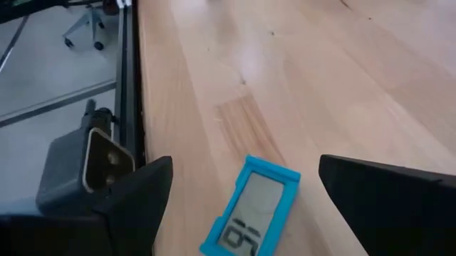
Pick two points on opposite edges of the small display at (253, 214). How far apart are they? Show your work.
True size: about 3.2 cm
Edge pixels: (228, 204), (283, 226)
Apparent size = sqrt((283 - 228)^2 + (226 - 204)^2) = 59 px
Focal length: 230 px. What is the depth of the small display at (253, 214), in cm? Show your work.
Depth = focal length * true size / apparent size = 230 * 3.2 / 59 = 12.5 cm
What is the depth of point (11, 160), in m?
1.362
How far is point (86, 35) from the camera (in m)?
2.118
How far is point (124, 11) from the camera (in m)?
0.351
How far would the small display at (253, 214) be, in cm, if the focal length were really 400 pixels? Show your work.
Depth = focal length * true size / apparent size = 400 * 3.2 / 59 = 21.7 cm
